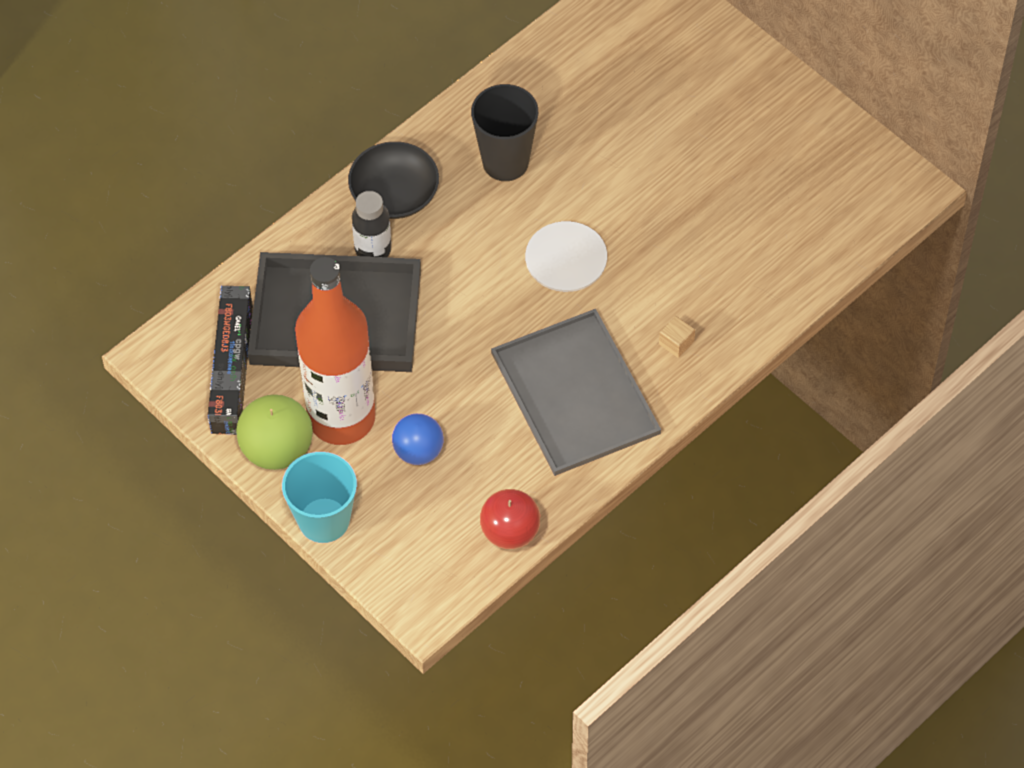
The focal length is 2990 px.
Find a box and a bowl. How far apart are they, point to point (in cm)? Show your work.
Box: at (230, 359), depth ≈ 331.3 cm
Bowl: at (395, 177), depth ≈ 348.2 cm
Difference in the image plane ≈ 27.7 cm
Depth difference = 348.2 − 331.3 = 16.9 cm
Distance = √(difference in the image plane² + depth difference²) = √(27.7² + 16.9²) = 32.4 cm
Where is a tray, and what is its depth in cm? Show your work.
Location: (575, 392)
Edge pixels: (524, 417), (626, 365)
Apparent span = √((626 − 524)² + (417 − 365)²) = 114 px
Physical span ≈ 13.2 cm
Distance from the camera = focal length × physical span ÷ apparent span = 2990 × 13.2 ÷ 114 = 346.2 cm
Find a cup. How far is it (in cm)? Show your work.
Location: (320, 495)
Edge pixels: (304, 455), (343, 534)
Apparent span = √((343 − 304)² + (534 − 455)²) = 88 px
Physical span ≈ 9.5 cm
Distance from the camera = focal length × physical span ÷ apparent span = 2990 × 9.5 ÷ 88 = 322.8 cm
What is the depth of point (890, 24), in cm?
336.7
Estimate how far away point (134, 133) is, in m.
4.40
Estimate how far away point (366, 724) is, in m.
3.91
